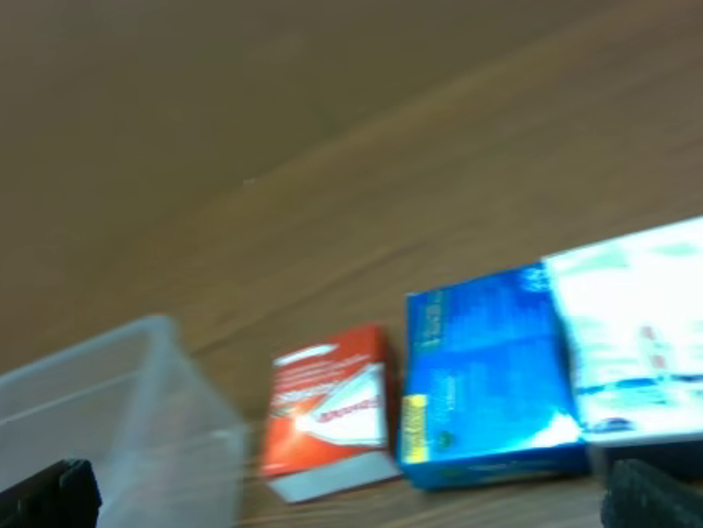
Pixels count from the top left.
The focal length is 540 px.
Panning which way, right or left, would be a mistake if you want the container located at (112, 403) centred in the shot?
Right.
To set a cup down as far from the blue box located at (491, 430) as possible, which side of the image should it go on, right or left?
Left.
